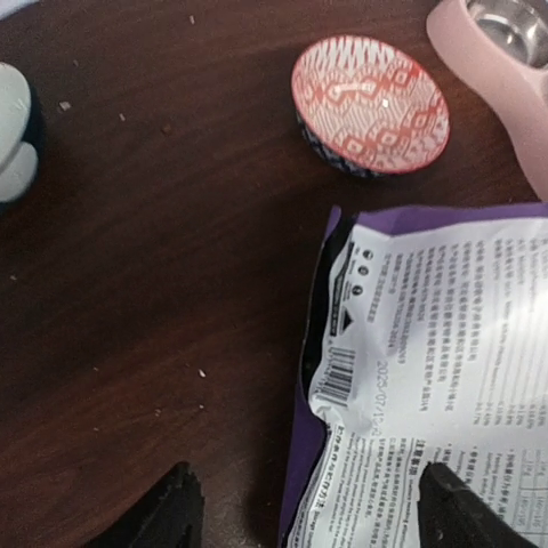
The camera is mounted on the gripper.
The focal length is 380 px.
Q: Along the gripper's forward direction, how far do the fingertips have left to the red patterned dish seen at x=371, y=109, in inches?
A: The gripper's remaining advance to be level with the red patterned dish seen at x=371, y=109 is 10.1 inches.
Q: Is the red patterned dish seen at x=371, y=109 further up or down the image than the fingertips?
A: The red patterned dish seen at x=371, y=109 is further up in the image.
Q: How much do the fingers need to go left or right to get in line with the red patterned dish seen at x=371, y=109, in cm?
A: The TCP must translate sideways to align with the red patterned dish seen at x=371, y=109, by 4.9 centimetres right.
